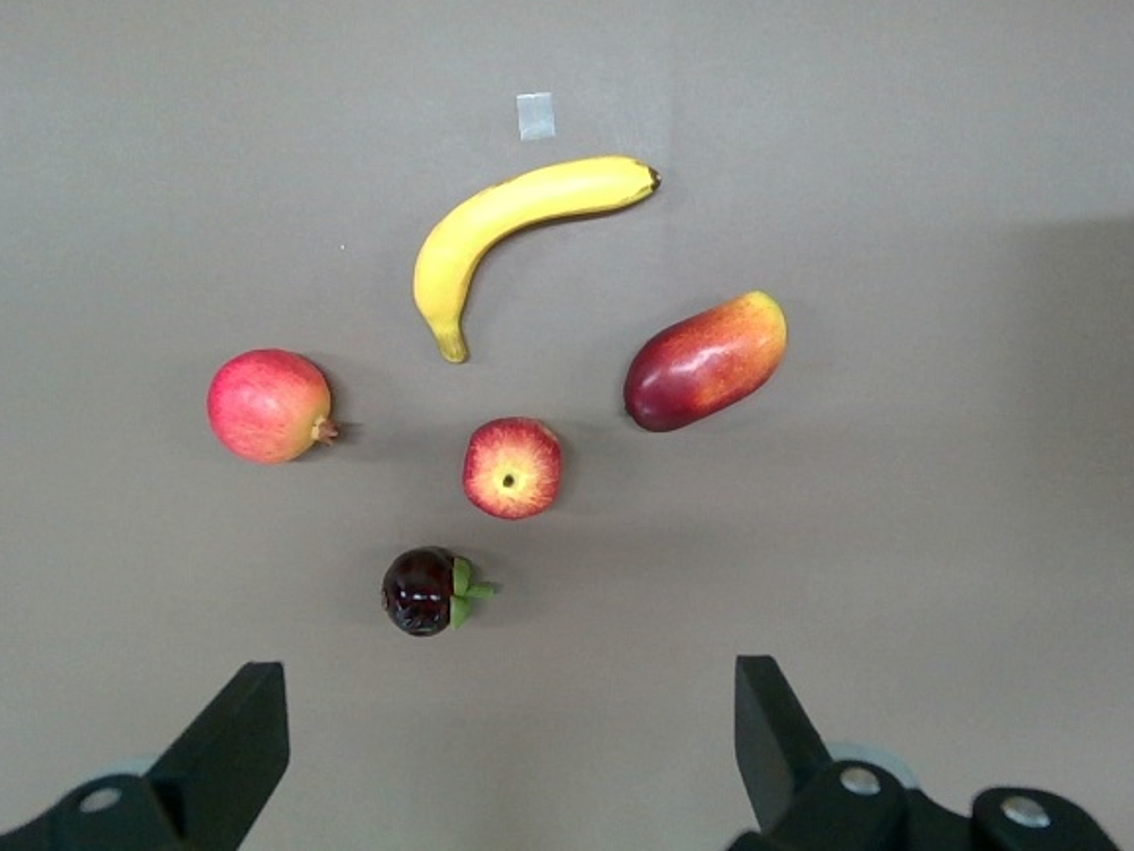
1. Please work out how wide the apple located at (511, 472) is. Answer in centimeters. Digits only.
6.4
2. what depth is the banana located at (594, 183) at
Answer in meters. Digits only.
0.497
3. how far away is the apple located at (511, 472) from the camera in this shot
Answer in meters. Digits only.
0.497
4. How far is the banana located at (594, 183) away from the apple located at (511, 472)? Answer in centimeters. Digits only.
19.6
